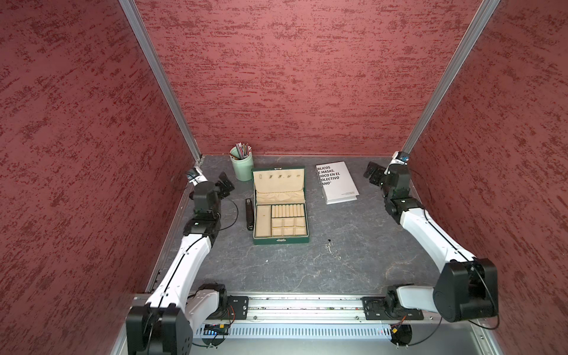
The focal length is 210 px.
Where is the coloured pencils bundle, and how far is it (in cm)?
(244, 150), 105.7 cm
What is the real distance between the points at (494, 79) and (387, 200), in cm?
55.2
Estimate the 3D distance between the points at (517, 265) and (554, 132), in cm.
38.8
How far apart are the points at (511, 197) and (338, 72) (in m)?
0.73
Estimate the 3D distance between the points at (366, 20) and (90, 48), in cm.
86.2
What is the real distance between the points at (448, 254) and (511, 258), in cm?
40.6
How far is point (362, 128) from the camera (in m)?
1.13
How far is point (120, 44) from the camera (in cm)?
70.4
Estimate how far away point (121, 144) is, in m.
0.71
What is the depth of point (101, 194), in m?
0.63
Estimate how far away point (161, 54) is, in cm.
85.1
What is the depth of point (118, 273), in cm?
69.1
